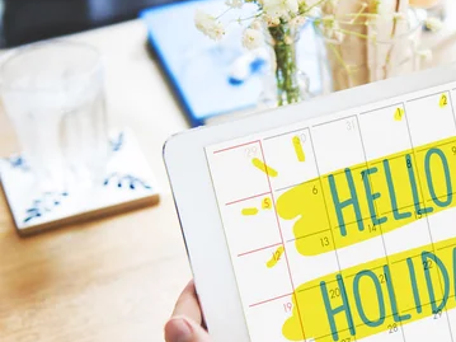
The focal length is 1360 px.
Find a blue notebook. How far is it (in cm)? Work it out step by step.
Position in the image: (219, 61)
Endpoints: (150, 43), (321, 88)
Size in pixels = √((321 − 150)² + (88 − 43)²) = 177 px
True size ≈ 13.1 cm
Distance from the camera = focal length × true size ÷ size in pixels = 1360 × 13.1 ÷ 177 = 100.7 cm
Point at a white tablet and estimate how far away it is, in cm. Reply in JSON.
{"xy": [393, 229], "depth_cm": 70.1}
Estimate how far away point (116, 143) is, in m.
0.937
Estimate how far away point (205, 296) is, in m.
0.673
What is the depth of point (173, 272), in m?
0.834
